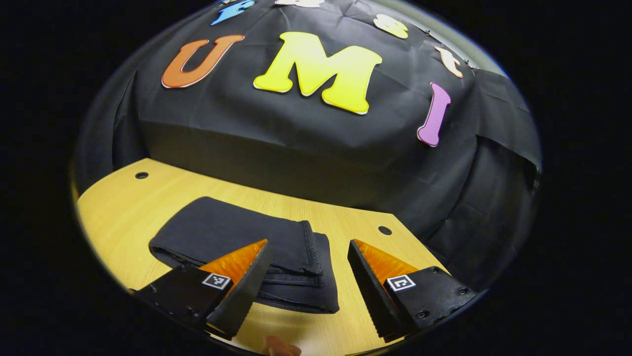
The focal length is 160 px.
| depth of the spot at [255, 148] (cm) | 39.2 |
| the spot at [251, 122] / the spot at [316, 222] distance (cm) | 34.6 |
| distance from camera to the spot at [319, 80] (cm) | 33.4 |
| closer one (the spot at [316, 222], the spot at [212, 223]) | spot at [212, 223] |
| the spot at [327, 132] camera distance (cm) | 39.1 |
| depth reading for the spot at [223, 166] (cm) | 41.0 |
